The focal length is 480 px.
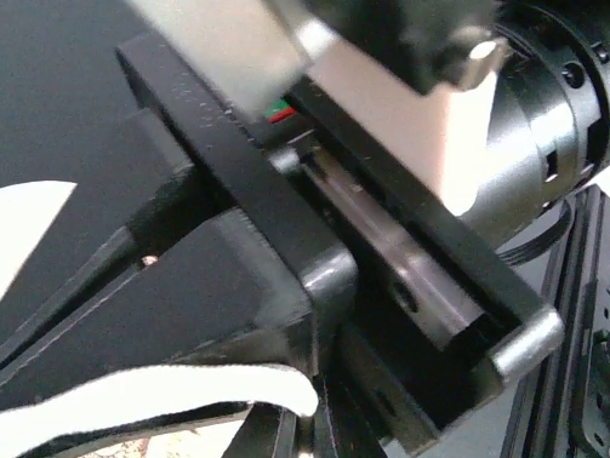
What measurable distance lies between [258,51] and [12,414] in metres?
0.07

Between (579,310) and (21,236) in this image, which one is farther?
(579,310)

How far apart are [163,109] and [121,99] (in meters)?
0.19

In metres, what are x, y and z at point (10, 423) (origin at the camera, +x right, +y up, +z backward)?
(-0.048, -0.032, -0.075)

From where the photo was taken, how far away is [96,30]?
0.890 ft

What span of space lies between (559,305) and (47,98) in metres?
0.43

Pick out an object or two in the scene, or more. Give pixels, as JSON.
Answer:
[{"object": "cream lace", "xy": [95, 413]}]

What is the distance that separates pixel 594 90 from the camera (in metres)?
0.10

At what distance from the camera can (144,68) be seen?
0.09 meters

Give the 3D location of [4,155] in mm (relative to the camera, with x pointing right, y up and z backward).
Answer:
(-131, 32, -205)

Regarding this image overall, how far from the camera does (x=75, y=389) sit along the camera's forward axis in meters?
0.07

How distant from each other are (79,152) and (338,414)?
20.2 cm

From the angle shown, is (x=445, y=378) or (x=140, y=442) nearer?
(x=445, y=378)

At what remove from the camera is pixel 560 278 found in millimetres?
461

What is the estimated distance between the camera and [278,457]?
2.40 inches

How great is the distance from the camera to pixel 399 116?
6.9cm

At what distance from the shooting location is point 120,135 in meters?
0.09

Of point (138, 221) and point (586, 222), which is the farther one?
point (586, 222)
